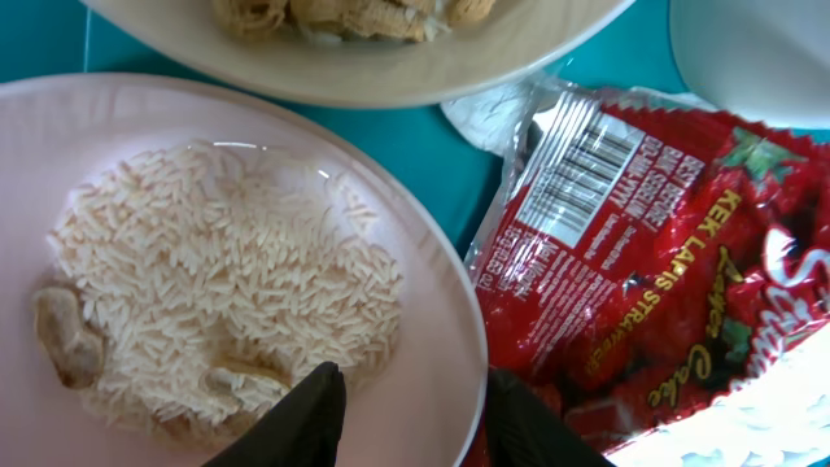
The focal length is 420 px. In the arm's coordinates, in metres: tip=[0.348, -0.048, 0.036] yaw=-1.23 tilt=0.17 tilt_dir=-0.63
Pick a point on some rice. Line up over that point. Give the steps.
Rice: at (214, 266)
Where the gripper would land: (399, 318)
Offset right in the picture ≈ -0.047 m
Offset up in the picture ≈ 0.019 m
Picture right, in the arm's axes = (cos(yaw), sin(yaw)) = (cos(-1.23), sin(-1.23)) = (0.334, -0.942)
Picture up, in the arm's axes = (-sin(yaw), cos(yaw)) = (0.942, 0.334)
Move = offset right × picture right + offset up × picture up = -0.047 × (0.334, -0.942) + 0.019 × (0.942, 0.334) = (0.002, 0.051) m
Goal = tip + move = (0.348, -0.048) + (0.002, 0.051) = (0.350, 0.003) m
Length of the move = √(0.002² + 0.051²) = 0.051 m
Lined up before moving (within 0.02 m)? 0.051 ≥ 0.02, so no
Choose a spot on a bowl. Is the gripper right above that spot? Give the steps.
Bowl: at (350, 75)
Where the gripper would land: (399, 318)
Offset right in the picture ≈ -0.011 m
Offset up in the picture ≈ 0.065 m
Picture right, in the arm's axes = (cos(yaw), sin(yaw)) = (cos(-1.23), sin(-1.23)) = (0.334, -0.942)
Picture up, in the arm's axes = (-sin(yaw), cos(yaw)) = (0.942, 0.334)
Move = offset right × picture right + offset up × picture up = -0.011 × (0.334, -0.942) + 0.065 × (0.942, 0.334) = (0.058, 0.032) m
Goal = tip + move = (0.348, -0.048) + (0.058, 0.032) = (0.406, -0.016) m
Length of the move = √(0.058² + 0.032²) = 0.066 m
Lined up (within 0.02 m)? 0.066 ≥ 0.02, so no
